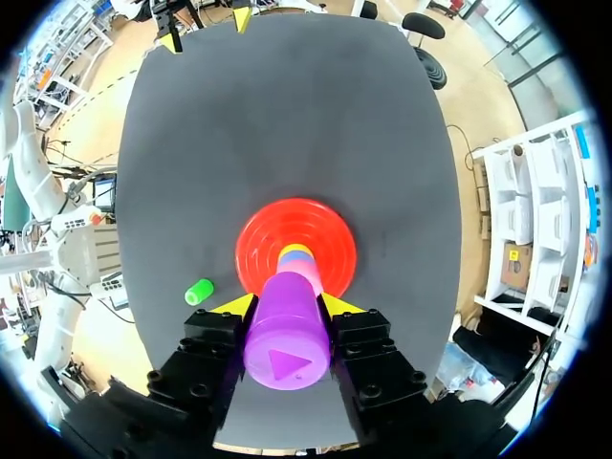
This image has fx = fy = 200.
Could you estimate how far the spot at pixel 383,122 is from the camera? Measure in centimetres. 28.4 centimetres
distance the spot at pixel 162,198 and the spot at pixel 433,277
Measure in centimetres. 49.2 centimetres
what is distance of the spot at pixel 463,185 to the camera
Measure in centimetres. 104.1 centimetres
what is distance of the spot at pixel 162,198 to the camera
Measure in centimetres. 29.2 centimetres
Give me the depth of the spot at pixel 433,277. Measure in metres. 0.287 metres
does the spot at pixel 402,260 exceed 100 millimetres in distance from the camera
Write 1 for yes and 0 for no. 1
